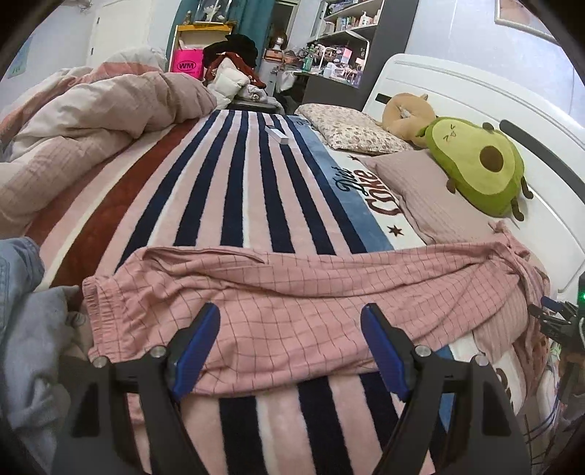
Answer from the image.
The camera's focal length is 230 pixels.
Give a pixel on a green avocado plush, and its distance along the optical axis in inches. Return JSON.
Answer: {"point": [475, 168], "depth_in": 17.5}
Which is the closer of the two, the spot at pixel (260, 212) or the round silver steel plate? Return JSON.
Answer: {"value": null}
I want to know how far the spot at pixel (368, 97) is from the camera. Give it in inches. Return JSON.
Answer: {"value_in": 45.4}
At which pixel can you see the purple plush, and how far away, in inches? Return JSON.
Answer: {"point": null, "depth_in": null}
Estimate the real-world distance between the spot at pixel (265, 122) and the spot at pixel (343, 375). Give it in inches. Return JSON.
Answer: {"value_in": 37.8}
